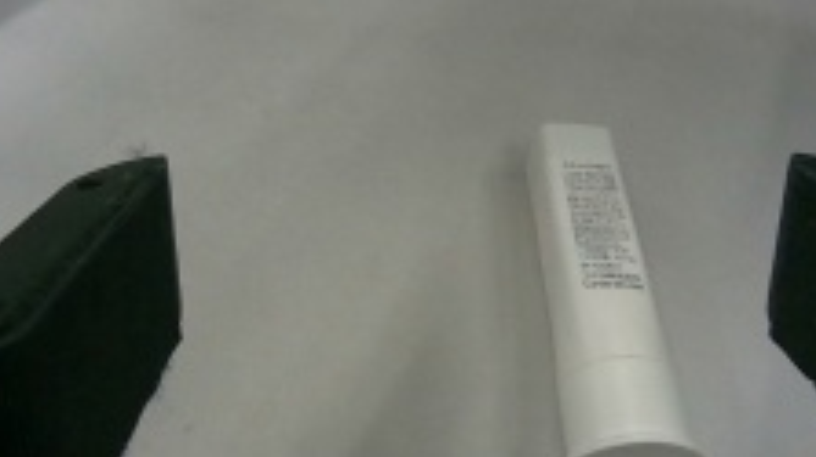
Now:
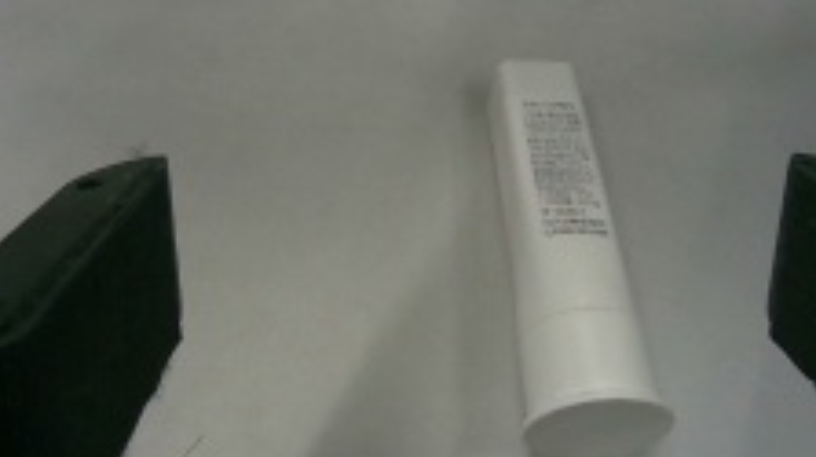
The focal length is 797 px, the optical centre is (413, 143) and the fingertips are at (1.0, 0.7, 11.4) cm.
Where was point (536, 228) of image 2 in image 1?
[575, 281]
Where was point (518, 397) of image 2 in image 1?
[557, 438]
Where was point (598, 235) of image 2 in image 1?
[634, 289]
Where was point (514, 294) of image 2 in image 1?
[553, 341]
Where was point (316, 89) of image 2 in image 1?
[365, 144]
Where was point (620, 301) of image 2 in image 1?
[655, 351]
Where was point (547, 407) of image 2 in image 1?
[586, 449]
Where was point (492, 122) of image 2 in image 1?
[531, 183]
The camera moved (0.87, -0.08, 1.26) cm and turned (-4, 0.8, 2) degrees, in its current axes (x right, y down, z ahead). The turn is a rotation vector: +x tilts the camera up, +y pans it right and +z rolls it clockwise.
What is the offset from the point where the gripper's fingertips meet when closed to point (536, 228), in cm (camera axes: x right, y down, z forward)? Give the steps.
Match in image 1: (575, 281)
Lens distortion: small
Without the rotation = (575, 281) rotated by (4, -0.8, -2) degrees = (566, 219)
Disparity in x = 566 - 536 = 30 px
Pixels from centre = 566 - 413 = 153 px
Depth = (focal length · move right - pixels from centre · move ahead) / disparity = (797 · 0.87 - 153 · 1.26) / 30 = (693.39 - 192.78) / 30 = 500.61 / 30 = 16.7 cm
Right of the camera = (x - centre x) · depth / focal length = (536 - 413) · 16.7 / 797 = 2.6 cm
Down from the camera = (y - centre y) · depth / focal length = (228 - 143) · 16.7 / 797 = 1.8 cm
From the fingertips = (right, down, depth) - fingertips = (2.6, 1.8, 16.7) - (1.0, 0.7, 11.4) = (1.6, 1.1, 5.3) cm
If I closed now, would that point be between the fingertips? no
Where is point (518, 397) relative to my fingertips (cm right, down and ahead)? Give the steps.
Match in image 1: (557, 438)
Lens distortion: small
Without the rotation = (557, 438) rotated by (4, -0.8, -2) degrees = (551, 371)
Disparity in x = 551 - 518 = 33 px
Pixels from centre = 551 - 413 = 138 px
Depth = (focal length · move right - pixels from centre · move ahead) / disparity = (797 · 0.87 - 138 · 1.26) / 33 = (693.39 - 173.88) / 33 = 519.51 / 33 = 15.7 cm
Right of the camera = (x - centre x) · depth / focal length = (518 - 413) · 15.7 / 797 = 2.1 cm
Down from the camera = (y - centre y) · depth / focal length = (397 - 143) · 15.7 / 797 = 5.0 cm
From the fingertips = (right, down, depth) - fingertips = (2.1, 5.0, 15.7) - (1.0, 0.7, 11.4) = (1.1, 4.3, 4.3) cm
If I closed now, would that point be between the fingertips? no
